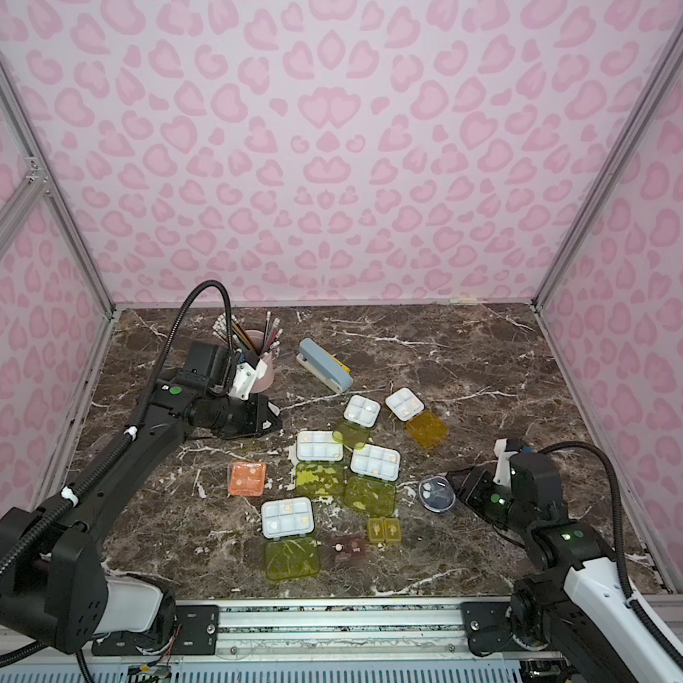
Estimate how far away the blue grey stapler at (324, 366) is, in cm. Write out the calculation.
Opposite edges: (299, 344), (349, 388)
Physical size ≈ 15.5 cm
Apparent size = sqrt((349 - 299)^2 + (388 - 344)^2) = 67 px
Focal length ≈ 450 px
Depth = focal length * physical size / apparent size = 450 * 15.5 / 67 = 104.1 cm
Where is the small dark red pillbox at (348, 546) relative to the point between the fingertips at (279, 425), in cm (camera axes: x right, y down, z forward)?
12.6, 23.0, 3.3
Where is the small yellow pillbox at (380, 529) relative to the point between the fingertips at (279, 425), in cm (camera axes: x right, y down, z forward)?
18.5, 19.5, 2.6
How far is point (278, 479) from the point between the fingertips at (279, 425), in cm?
16.9
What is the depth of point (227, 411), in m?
0.698
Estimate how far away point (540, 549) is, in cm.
60.0
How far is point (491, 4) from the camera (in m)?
0.769
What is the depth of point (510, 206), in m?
1.054
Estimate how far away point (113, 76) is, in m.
0.845
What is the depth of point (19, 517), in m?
0.428
